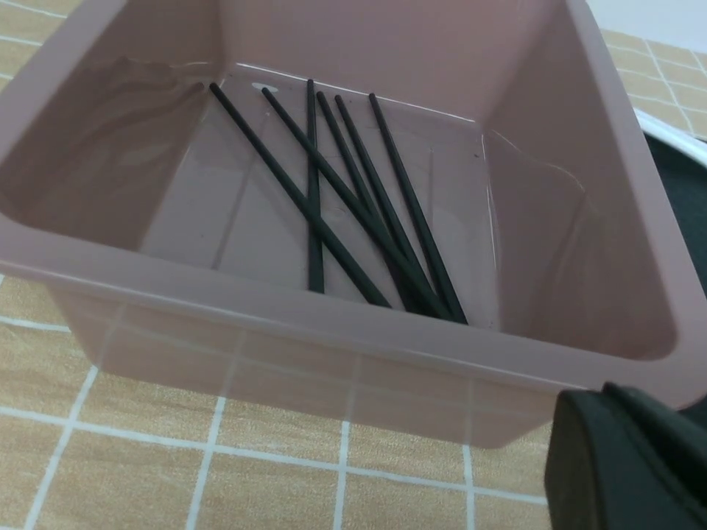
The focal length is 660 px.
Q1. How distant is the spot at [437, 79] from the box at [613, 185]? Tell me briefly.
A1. roughly 17.6 cm

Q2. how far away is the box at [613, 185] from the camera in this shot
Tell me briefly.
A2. 26.3 cm from the camera.

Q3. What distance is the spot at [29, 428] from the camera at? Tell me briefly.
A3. Somewhere near 22.2 cm.

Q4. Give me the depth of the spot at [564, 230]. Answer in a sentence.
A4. The spot at [564, 230] sits about 29.0 cm away.

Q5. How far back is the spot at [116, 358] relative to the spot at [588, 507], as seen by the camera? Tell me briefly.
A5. Roughly 13.7 cm.

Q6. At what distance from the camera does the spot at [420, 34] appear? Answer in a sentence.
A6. It's 38.8 cm away.

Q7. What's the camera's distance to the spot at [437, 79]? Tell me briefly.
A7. 41.0 cm or so.

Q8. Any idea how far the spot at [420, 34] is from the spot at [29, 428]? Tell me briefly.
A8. Close to 29.2 cm.

